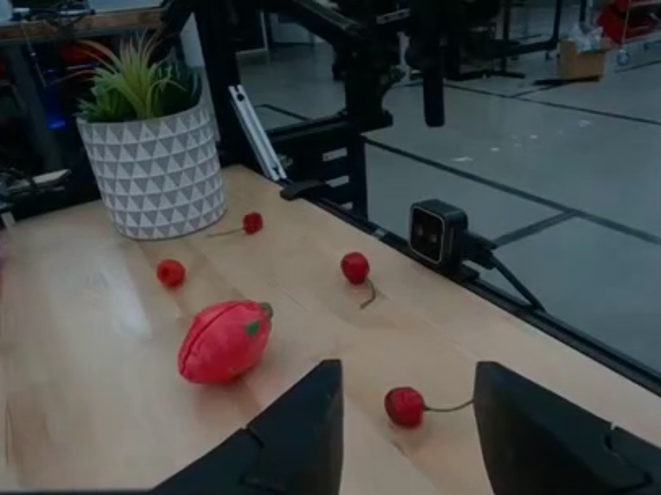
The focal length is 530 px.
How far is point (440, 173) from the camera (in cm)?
299.5
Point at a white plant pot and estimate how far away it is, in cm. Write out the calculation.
Location: (153, 155)
Opposite edges: (96, 182), (219, 166)
Span in pixels = sqrt((219 - 96)**2 + (182 - 166)**2) = 124 px
Actual span ~ 12.7 cm
Distance from the camera = focal length * actual span / span in pixels = 530 * 12.7 / 124 = 54.3 cm
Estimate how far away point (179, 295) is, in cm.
46.7
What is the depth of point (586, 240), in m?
2.20
